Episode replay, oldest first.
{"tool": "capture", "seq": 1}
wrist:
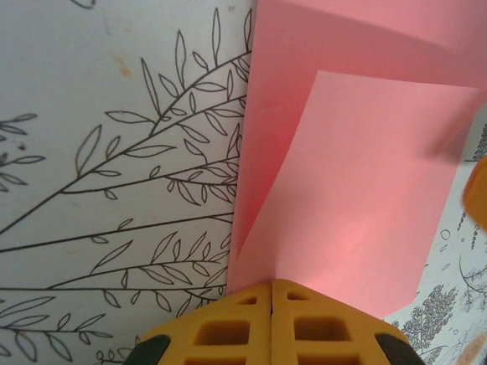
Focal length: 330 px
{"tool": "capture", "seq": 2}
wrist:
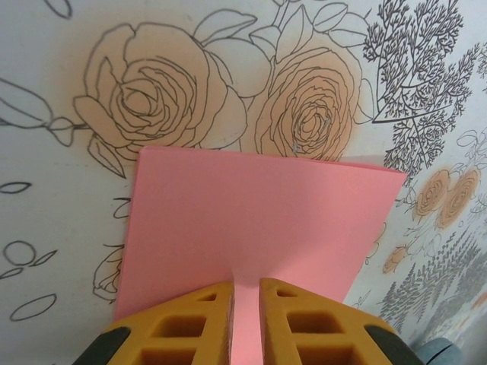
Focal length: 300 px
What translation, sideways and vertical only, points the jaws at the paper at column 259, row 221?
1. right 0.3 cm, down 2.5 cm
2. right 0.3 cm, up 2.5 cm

2.

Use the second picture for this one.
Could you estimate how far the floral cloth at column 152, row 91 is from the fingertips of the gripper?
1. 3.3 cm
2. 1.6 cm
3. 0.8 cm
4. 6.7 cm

4.

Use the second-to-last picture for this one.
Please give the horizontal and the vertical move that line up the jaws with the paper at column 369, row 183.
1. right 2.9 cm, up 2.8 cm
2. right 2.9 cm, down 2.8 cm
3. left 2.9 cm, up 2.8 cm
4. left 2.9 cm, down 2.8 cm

1.

